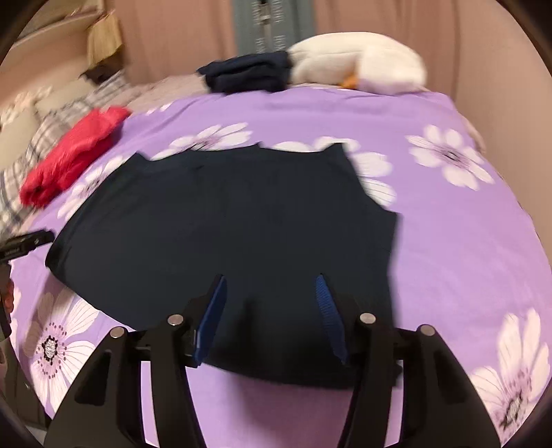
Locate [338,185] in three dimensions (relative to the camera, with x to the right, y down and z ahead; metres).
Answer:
(0.082, -0.049, 0.254)

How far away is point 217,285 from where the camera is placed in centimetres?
11.0

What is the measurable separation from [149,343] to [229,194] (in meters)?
0.24

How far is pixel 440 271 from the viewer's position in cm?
17.8

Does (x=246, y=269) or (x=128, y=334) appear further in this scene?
(x=246, y=269)

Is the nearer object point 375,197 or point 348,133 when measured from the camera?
point 375,197

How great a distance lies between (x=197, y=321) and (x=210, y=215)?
201 mm

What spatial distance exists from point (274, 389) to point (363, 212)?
19.5 centimetres

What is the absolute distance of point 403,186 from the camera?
0.28 metres

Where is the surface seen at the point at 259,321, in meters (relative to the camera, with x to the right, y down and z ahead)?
(-0.011, 0.081, 0.167)

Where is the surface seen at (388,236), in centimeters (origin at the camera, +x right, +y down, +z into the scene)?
(11.8, 1.2, 19.5)

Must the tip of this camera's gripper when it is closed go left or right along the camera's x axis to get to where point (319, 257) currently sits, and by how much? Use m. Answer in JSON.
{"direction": "right", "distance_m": 0.044}

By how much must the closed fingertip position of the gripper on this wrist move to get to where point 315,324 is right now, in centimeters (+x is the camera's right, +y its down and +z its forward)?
(3.4, 4.6, 3.0)

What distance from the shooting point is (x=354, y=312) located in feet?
0.27

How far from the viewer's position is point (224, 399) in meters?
0.13

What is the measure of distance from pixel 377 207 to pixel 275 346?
17.7 cm

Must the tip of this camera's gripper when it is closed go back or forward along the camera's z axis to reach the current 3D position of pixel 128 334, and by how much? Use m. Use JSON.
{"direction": "back", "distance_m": 0.066}

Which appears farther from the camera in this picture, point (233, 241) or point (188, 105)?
point (188, 105)

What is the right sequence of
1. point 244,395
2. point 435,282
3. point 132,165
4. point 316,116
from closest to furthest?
point 244,395 → point 435,282 → point 132,165 → point 316,116

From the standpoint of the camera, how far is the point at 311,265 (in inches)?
7.84

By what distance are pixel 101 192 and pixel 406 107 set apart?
0.79 meters

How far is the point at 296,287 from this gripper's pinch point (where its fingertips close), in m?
0.06

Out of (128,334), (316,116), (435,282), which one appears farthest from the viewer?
(316,116)

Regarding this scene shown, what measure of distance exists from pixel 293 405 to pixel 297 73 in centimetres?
78.2

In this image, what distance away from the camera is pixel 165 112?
58.5cm

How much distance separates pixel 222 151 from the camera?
0.38 metres

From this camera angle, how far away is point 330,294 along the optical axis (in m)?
0.10
